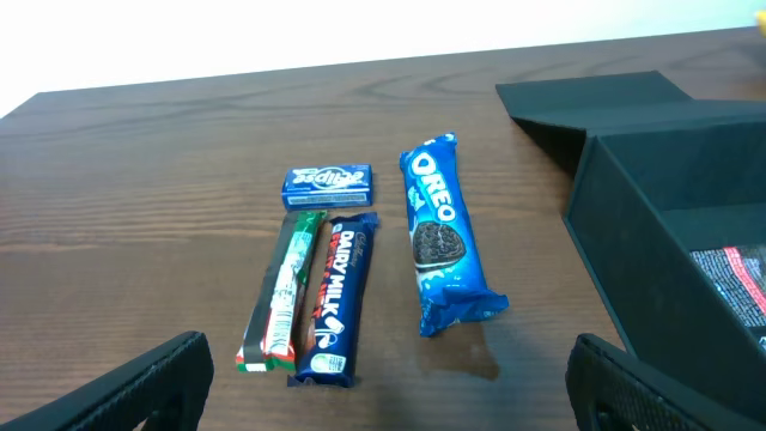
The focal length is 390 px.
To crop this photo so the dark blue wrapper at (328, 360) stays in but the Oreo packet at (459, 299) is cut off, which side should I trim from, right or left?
right
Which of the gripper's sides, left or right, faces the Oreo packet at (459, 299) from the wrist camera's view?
right
